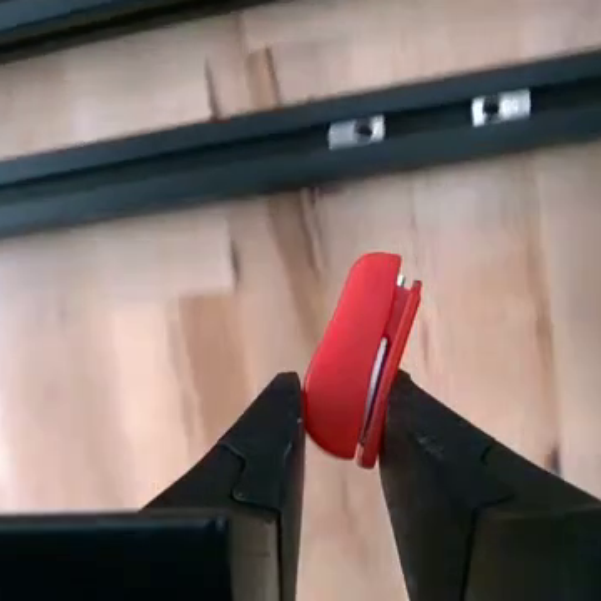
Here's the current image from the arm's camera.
need width of the red staple remover at (359, 358)
[mm] Just the number. Answer: 15
Work out how long the red staple remover at (359, 358) is. [mm] Just the number. Answer: 40
